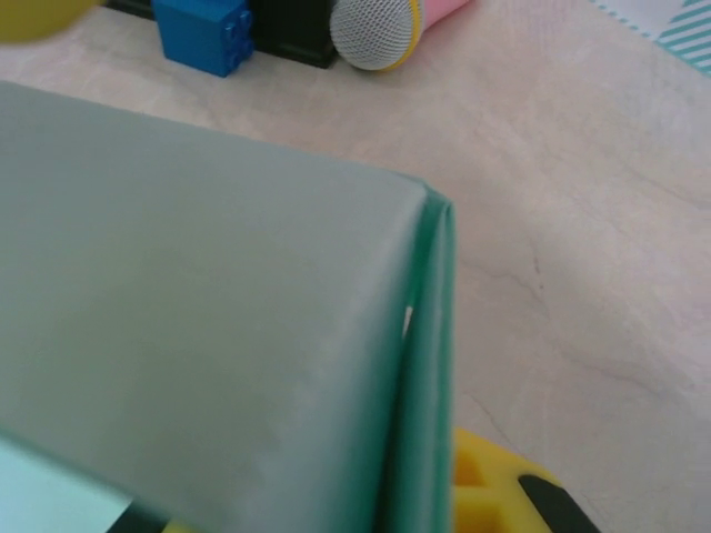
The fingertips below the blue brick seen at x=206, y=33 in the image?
yes
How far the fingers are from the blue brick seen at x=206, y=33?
about 22cm
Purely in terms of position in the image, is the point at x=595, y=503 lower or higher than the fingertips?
lower
